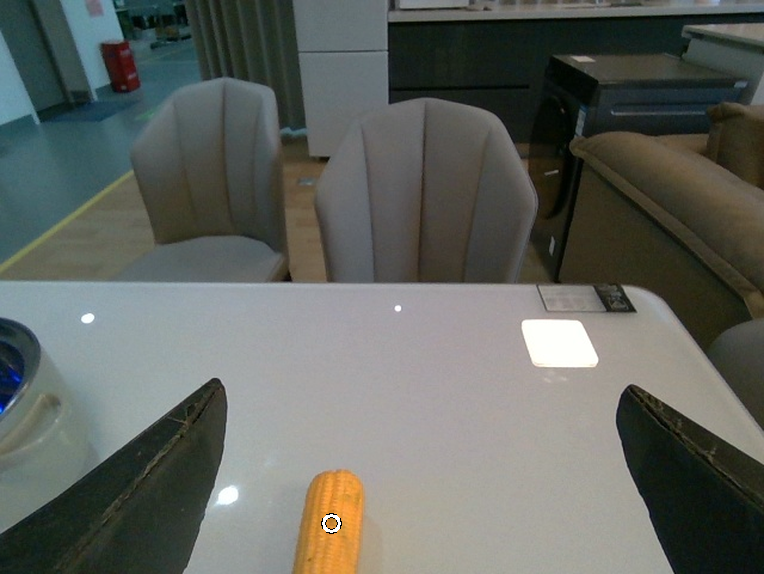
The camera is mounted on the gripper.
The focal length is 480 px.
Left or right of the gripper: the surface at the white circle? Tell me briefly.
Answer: Left!
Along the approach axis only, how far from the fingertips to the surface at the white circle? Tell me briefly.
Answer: 15 centimeters from the fingertips.
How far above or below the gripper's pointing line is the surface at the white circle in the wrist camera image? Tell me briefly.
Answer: 27 centimeters down in the tool frame.
